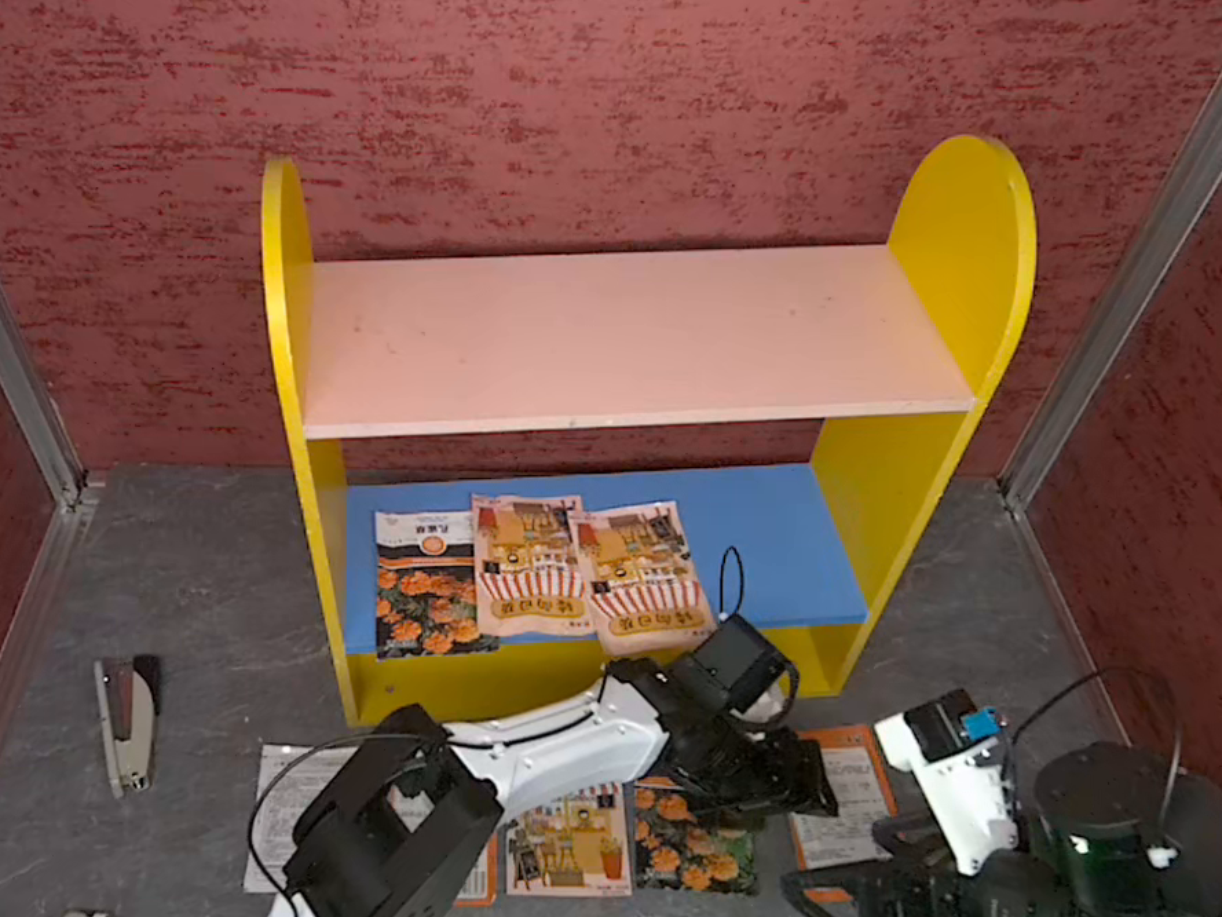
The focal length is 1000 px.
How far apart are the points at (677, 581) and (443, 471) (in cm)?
42.0
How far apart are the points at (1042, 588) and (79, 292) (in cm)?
116.4
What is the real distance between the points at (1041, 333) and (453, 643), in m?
0.754
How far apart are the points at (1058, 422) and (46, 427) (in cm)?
119.5
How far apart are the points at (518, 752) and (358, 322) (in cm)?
36.1
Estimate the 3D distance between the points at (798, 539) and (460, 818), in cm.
55.8
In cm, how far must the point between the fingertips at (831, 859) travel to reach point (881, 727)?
11.2
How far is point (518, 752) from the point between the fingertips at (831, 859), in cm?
21.1
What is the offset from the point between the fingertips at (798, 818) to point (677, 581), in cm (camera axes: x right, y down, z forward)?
-10.3, -21.5, 4.1
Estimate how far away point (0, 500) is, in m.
1.131
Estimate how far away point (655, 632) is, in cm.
91.0
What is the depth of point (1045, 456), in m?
1.215
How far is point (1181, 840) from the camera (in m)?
0.412
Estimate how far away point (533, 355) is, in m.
0.758
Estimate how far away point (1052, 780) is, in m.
0.471
